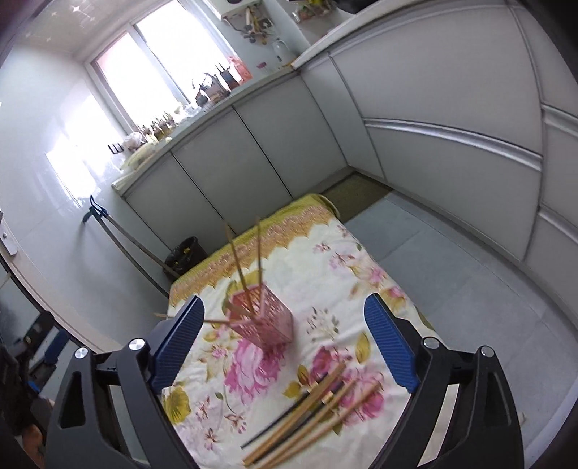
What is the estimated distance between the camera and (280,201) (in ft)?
4.268

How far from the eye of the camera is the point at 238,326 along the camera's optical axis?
1.085 ft

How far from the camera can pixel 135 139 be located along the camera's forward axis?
130.7cm

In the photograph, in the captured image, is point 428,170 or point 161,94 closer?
point 428,170

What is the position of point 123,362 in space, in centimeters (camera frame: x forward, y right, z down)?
(5.4, -5.7, 4.4)

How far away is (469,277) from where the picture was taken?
20.19 inches

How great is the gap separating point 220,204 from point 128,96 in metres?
1.405

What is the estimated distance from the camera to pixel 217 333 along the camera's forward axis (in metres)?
0.474

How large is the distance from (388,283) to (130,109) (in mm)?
2114

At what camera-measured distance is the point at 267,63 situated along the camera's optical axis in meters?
1.277

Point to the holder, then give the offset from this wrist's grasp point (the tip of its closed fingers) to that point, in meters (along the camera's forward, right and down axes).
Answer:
[264, 318], offset (0.191, -0.032, 0.084)

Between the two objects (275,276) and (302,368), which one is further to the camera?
(275,276)

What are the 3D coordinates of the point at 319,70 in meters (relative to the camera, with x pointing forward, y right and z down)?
(0.777, 0.154, -0.748)

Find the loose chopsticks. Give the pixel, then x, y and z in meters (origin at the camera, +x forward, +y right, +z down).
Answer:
[305, 407], at (0.256, 0.030, 0.248)

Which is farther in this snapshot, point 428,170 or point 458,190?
point 428,170

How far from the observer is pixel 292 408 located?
26.6 cm

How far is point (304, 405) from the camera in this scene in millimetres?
260

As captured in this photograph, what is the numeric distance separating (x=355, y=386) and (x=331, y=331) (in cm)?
10.8

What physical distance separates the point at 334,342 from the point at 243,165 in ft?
3.404
